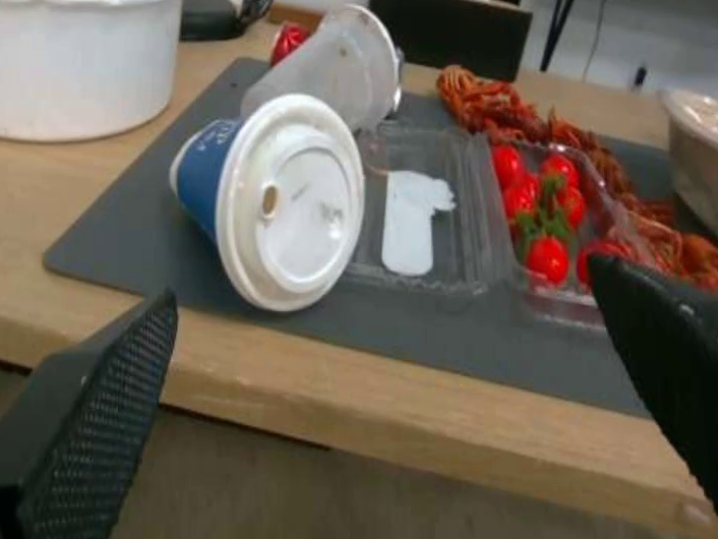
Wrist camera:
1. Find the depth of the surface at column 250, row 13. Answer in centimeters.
It's roughly 69.0 cm from the lens.
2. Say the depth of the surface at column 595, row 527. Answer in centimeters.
The camera is 119.6 cm from the surface at column 595, row 527.
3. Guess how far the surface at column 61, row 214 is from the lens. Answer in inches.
It's 12.2 in away.
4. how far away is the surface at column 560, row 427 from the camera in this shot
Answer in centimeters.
Roughly 24.7 cm from the viewpoint.
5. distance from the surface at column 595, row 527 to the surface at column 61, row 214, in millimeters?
roughly 1250 mm
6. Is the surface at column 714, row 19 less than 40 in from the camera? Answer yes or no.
No
